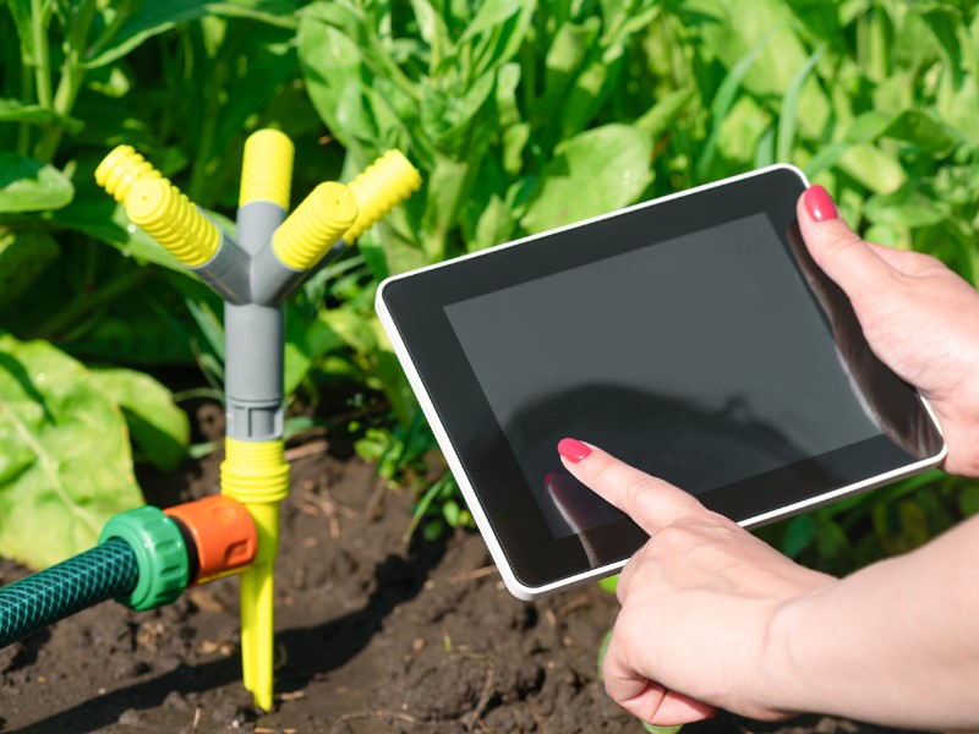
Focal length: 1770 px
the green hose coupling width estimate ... 40 millimetres.
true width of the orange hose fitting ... 33 millimetres.
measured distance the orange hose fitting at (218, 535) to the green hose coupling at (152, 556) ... 30 millimetres.
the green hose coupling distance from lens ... 706 millimetres.
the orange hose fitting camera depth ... 724 millimetres.
